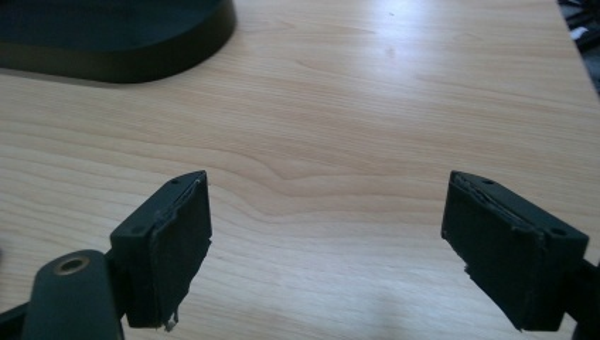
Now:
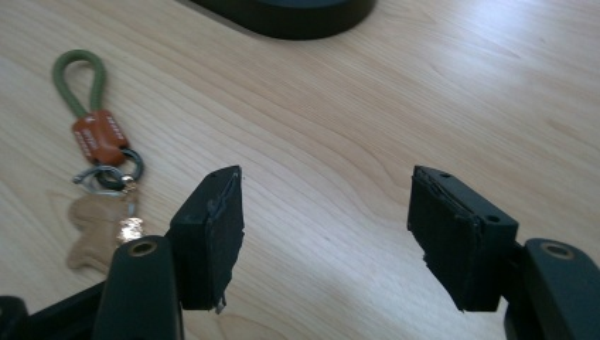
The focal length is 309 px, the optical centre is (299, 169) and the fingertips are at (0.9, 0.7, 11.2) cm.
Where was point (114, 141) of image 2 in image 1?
out of view
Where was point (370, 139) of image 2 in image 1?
[249, 144]
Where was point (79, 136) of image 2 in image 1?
out of view
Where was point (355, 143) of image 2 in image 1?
[235, 153]
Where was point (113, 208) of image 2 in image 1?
out of view
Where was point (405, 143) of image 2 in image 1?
[285, 137]
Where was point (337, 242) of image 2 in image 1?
[231, 258]
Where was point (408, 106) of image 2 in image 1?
[282, 103]
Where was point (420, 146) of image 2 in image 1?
[301, 135]
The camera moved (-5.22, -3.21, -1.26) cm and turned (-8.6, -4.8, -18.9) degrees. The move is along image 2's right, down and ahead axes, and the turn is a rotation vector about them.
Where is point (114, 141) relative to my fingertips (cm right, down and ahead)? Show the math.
Match in image 1: out of view, so can't triangulate
Depth by eye ≈ 19.1 cm
Right of the camera ≈ -11.6 cm
Down from the camera ≈ -1.8 cm
From the fingertips = (right, down, depth) - fingertips = (-11.6, -1.8, 19.1) - (0.9, 0.7, 11.2) = (-12.5, -2.5, 7.9) cm
Between the fingers? no
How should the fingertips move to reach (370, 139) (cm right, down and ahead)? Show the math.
Match in image 1: (249, 144)
Lens distortion: small
Corrected for the turn = (249, 144) rotated by (8.6, 4.8, 18.9) degrees = (293, 87)
Shift in x = 293 - 370 = -77 px
Pixels from centre = 293 - 299 = -6 px
Depth = (focal length · move right - pixels from centre · move ahead) / shift = (309 · (-5.22) - (-6) · (-1.26)) / (-77) = (-1612.98 - 7.56) / (-77) = -1620.54 / (-77) = 21.0 cm
Right of the camera = (x - centre x) · depth / focal length = (370 - 299) · 21.0 / 309 = 4.8 cm
Down from the camera = (y - centre y) · depth / focal length = (139 - 169) · 21.0 / 309 = -2.0 cm
From the fingertips = (right, down, depth) - fingertips = (4.8, -2.0, 21.0) - (0.9, 0.7, 11.2) = (3.9, -2.7, 9.8) cm
Between the fingers? no
